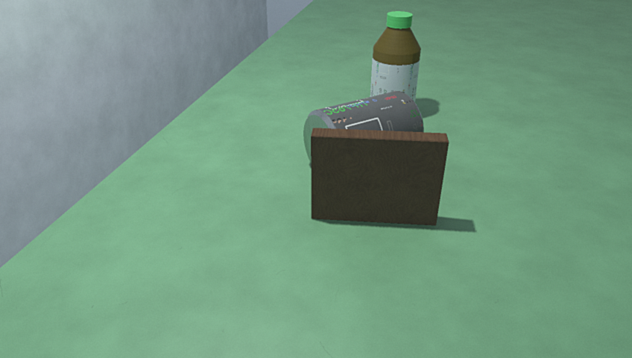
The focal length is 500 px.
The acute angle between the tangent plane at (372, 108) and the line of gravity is 70°.
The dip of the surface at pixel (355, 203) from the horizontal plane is 90°.
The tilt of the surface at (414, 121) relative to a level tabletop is 61°.
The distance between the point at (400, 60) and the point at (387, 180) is 21.8 cm.
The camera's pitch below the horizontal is 31°.
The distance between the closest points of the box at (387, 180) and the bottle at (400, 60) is 19.7 cm.
